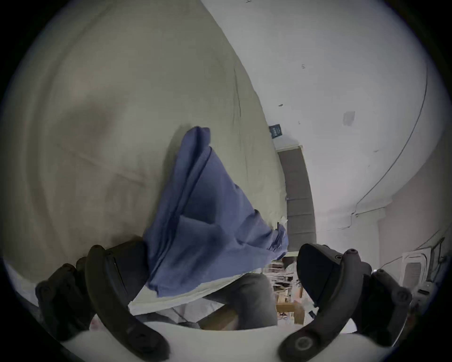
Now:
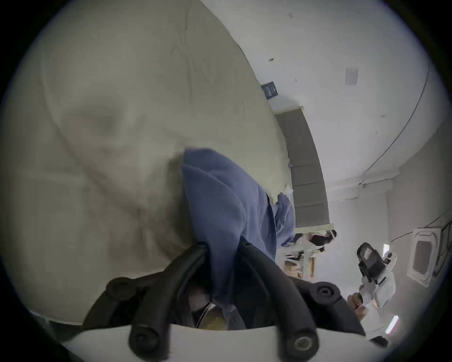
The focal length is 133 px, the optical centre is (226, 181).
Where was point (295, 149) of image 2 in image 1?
[292, 184]
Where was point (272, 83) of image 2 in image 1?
[278, 125]
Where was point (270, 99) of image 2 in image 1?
[275, 138]
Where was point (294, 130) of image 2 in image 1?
[292, 167]
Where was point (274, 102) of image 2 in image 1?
[277, 141]
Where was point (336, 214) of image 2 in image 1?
[327, 242]
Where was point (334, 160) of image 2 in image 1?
[328, 192]
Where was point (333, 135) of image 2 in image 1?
[328, 170]
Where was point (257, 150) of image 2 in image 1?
[267, 194]
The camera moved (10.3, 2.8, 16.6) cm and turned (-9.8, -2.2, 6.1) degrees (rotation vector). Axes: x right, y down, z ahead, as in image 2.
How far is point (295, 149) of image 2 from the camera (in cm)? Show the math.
In image 1: (292, 184)
Lens distortion: too large to triangulate
Depth by eye ≈ 104.0 cm
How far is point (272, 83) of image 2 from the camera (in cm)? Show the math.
In image 1: (278, 125)
Lens distortion: too large to triangulate
Depth by eye ≈ 95.5 cm
